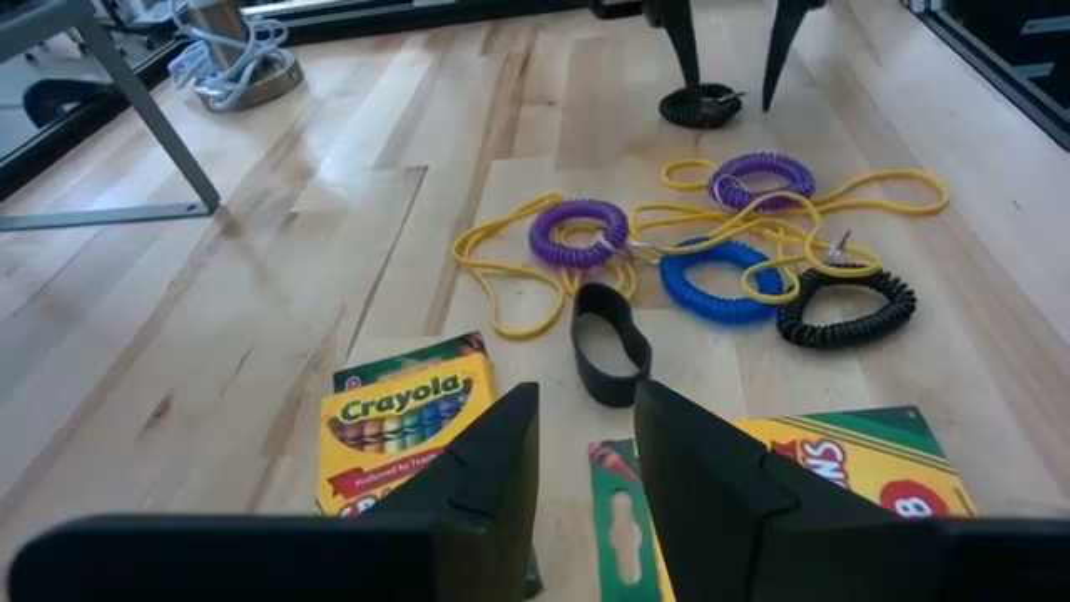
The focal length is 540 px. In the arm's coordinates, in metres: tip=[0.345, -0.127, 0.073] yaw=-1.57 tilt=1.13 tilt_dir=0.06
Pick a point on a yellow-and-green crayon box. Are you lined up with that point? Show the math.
Yellow-and-green crayon box: pixel (392, 420)
Spot straight below the gripper: (606, 564)
Gap right in the picture ≈ -0.080 m
Gap up in the picture ≈ 0.055 m
Picture right, in the arm's axes = (cos(yaw), sin(yaw)) = (cos(-1.57), sin(-1.57)) = (0.001, -1.000)
Picture up, in the arm's axes = (-sin(yaw), cos(yaw)) = (1.000, 0.001)
Move = gap right · picture right + gap up · picture up = -0.080 · (0.001, -1.000) + 0.055 · (1.000, 0.001) = (0.055, 0.080) m
Target = tip + move = (0.345, -0.127) + (0.055, 0.080) = (0.400, -0.047) m
Distance to move = √(0.055² + 0.080²) = 0.097 m
Lined up (within 0.02 m)? 0.097 ≥ 0.02, so no
